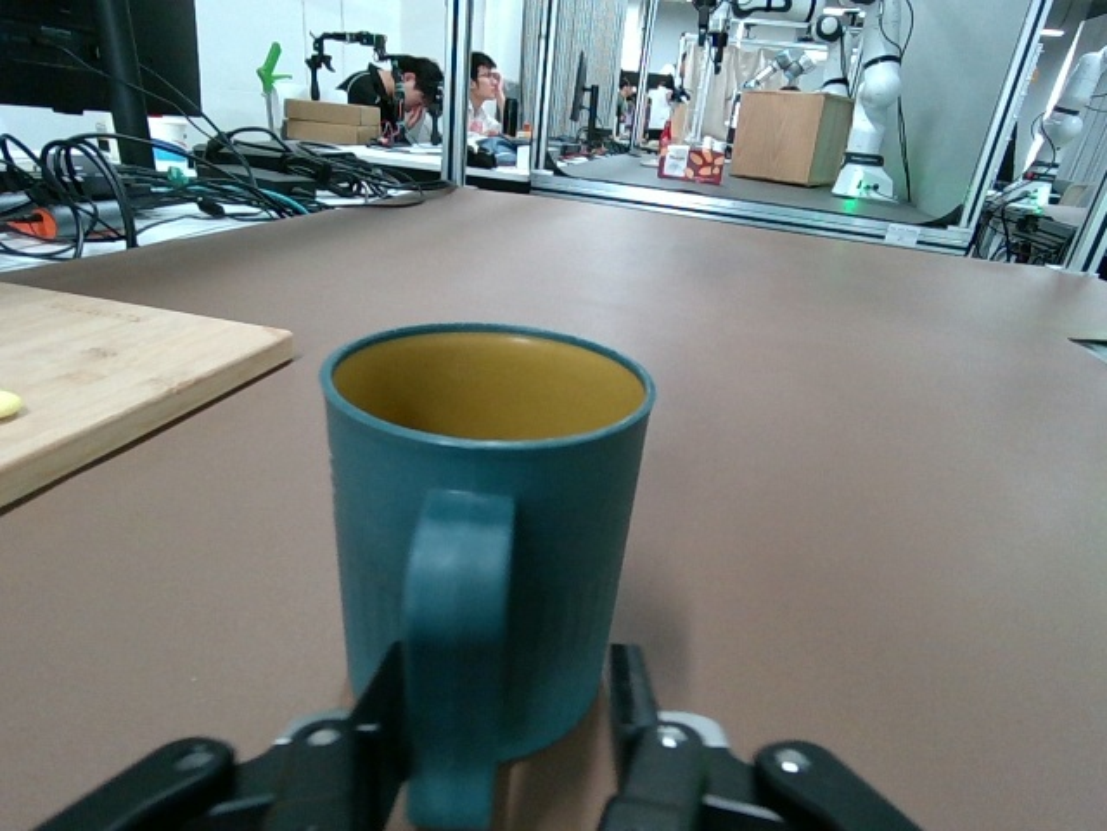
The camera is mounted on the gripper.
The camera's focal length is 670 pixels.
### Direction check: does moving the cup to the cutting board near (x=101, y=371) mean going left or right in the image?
left

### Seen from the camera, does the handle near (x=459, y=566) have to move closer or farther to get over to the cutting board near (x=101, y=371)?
farther

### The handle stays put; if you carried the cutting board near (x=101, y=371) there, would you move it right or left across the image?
right

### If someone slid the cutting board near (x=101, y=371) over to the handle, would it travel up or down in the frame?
down

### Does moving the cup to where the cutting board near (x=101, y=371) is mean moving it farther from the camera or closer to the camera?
farther

